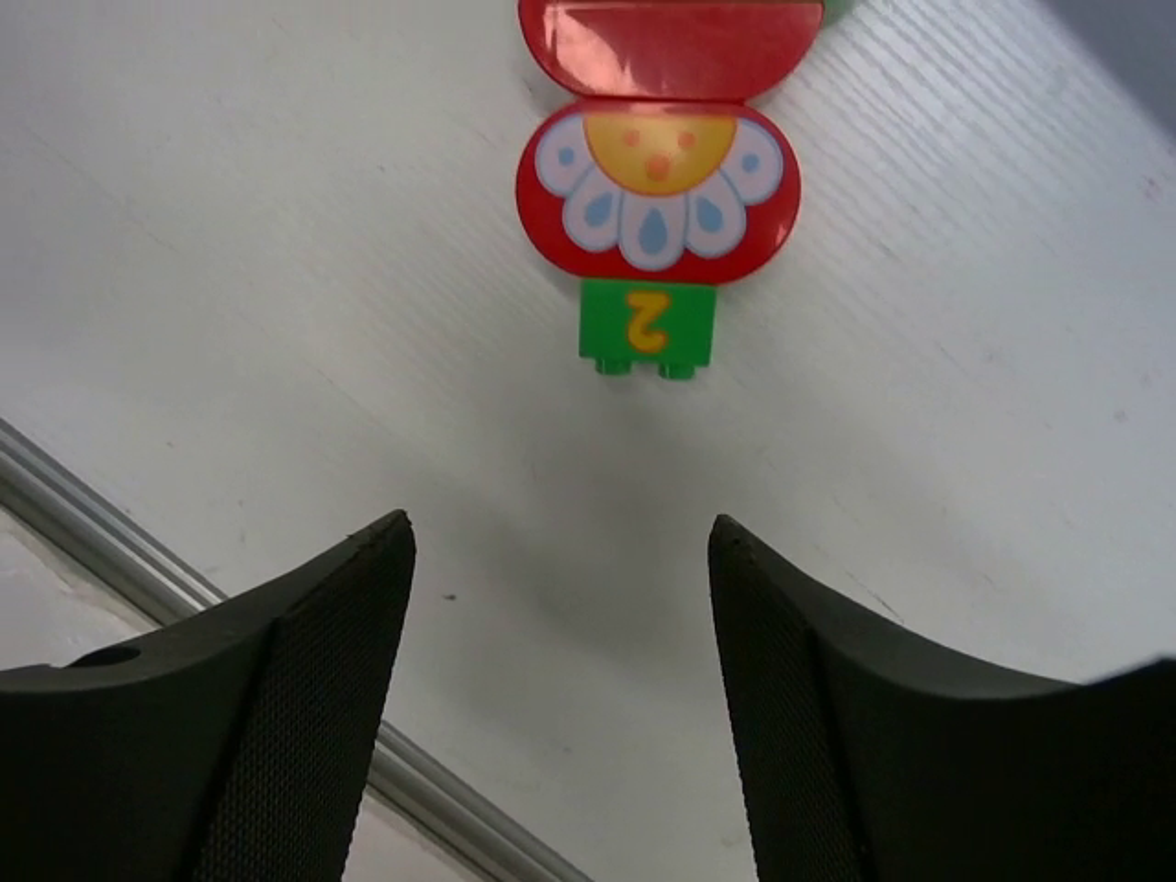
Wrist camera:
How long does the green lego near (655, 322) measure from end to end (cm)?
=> 3.1 centimetres
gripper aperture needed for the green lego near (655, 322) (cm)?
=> 1.8 centimetres
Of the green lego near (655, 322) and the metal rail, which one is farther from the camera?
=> The metal rail
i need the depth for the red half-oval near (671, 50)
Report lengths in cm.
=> 15.0 centimetres
